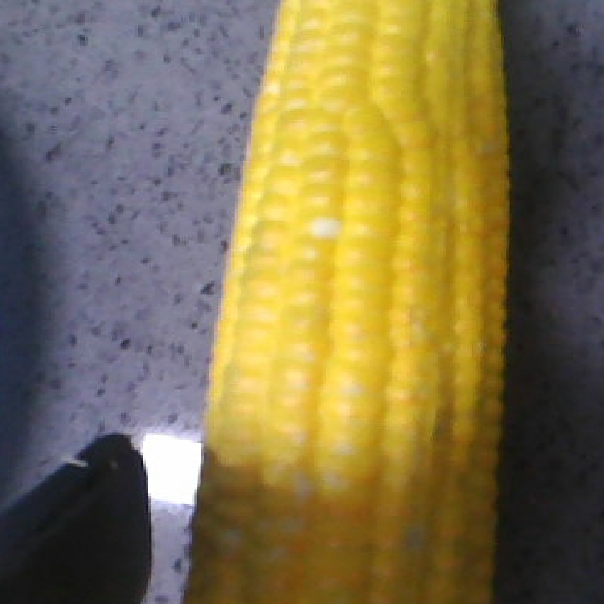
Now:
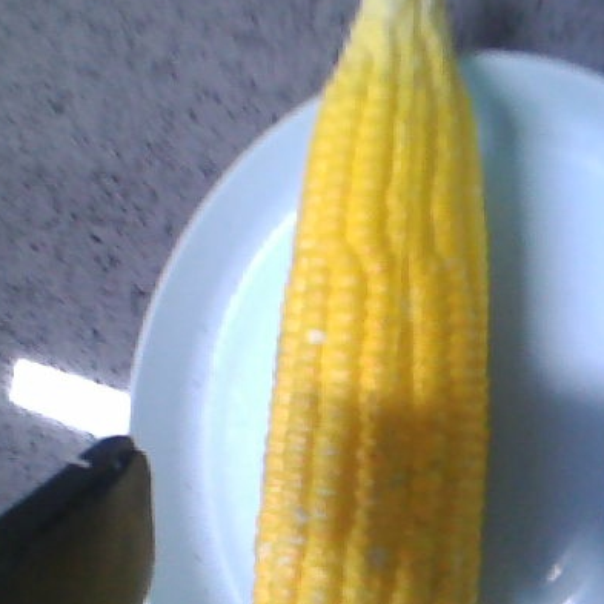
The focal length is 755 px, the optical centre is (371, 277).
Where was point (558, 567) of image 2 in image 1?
out of view
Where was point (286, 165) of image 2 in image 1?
out of view
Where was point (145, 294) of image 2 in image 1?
out of view
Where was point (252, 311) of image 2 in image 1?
out of view
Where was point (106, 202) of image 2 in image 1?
out of view
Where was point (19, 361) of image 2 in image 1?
out of view
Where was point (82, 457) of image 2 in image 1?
on the gripper
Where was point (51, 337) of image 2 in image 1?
out of view
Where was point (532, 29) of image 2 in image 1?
out of view
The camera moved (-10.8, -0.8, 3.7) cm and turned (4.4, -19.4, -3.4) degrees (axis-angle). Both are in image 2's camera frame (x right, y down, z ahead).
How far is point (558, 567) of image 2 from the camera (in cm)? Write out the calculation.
Match in image 1: out of view, so can't triangulate
Estimated depth ≈ 17.2 cm
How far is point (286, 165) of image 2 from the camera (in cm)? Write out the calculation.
Match in image 1: out of view, so can't triangulate
Estimated depth ≈ 21.6 cm
